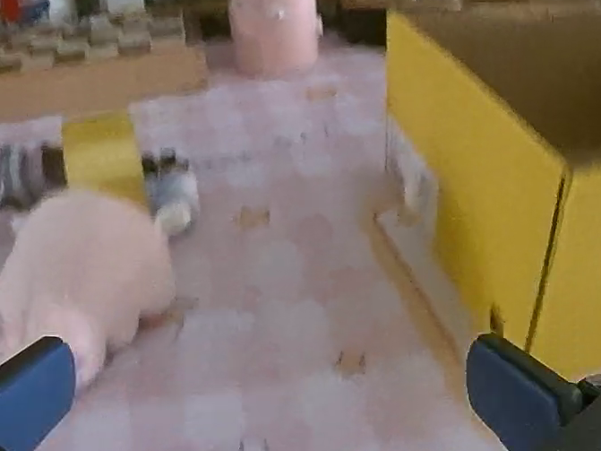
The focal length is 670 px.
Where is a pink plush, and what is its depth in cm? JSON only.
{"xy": [89, 265], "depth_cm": 29.2}
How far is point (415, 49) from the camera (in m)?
0.373
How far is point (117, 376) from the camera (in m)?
0.316
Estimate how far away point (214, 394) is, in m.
0.304
